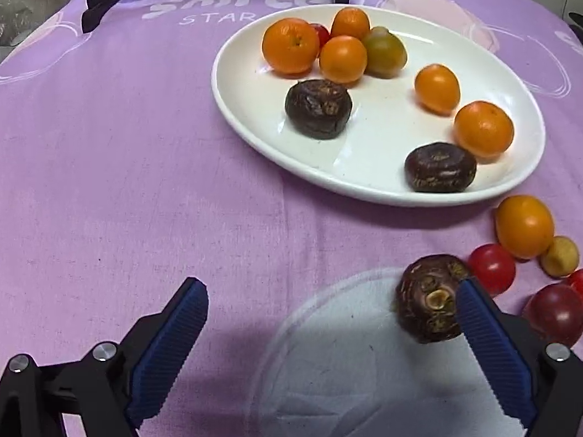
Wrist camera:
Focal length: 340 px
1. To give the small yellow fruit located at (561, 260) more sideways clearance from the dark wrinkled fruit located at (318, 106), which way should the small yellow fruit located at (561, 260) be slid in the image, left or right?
Right
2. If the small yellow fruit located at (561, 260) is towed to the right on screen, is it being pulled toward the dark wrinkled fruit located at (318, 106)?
No
